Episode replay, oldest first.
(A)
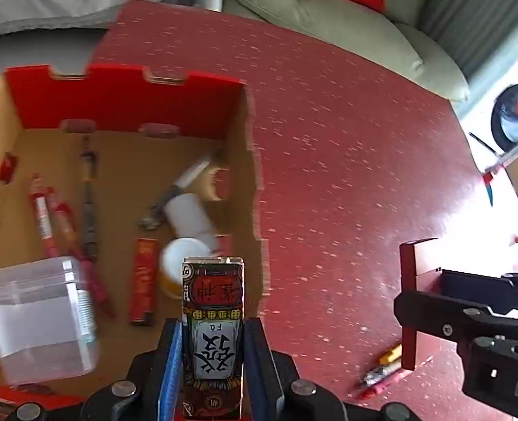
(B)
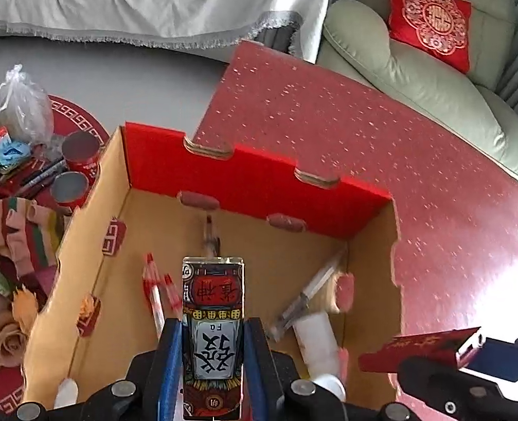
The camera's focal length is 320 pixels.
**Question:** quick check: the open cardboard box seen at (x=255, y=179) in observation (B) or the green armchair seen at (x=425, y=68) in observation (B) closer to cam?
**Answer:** The open cardboard box

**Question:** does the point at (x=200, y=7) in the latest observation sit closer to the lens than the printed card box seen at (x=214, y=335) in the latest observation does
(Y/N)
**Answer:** N

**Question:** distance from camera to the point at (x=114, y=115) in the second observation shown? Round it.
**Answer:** 92 centimeters

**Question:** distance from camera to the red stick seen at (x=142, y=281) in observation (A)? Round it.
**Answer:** 24 centimeters

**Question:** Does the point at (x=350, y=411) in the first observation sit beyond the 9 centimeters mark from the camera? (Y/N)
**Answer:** N

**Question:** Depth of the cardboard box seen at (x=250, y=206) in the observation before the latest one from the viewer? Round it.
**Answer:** 25 centimeters

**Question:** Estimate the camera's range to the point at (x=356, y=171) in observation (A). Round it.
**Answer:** 40 centimeters

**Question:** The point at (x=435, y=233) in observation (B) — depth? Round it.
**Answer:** 38 centimeters

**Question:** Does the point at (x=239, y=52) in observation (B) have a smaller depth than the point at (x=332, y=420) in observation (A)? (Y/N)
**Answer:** N

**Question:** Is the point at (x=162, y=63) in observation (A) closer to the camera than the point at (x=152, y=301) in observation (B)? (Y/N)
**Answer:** N

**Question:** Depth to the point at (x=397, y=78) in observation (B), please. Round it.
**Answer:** 82 centimeters

